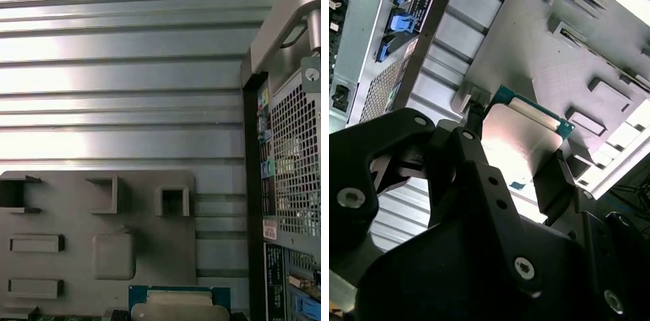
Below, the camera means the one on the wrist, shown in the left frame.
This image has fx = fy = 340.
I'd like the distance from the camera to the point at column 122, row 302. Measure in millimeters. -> 343 millimeters
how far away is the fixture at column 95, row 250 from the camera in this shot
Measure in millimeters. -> 216 millimeters
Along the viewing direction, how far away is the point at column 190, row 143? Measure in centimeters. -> 37.2 centimeters
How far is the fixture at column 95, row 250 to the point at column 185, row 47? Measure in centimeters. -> 26.2 centimeters
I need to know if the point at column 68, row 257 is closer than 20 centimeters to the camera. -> No
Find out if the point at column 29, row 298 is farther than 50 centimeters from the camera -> No
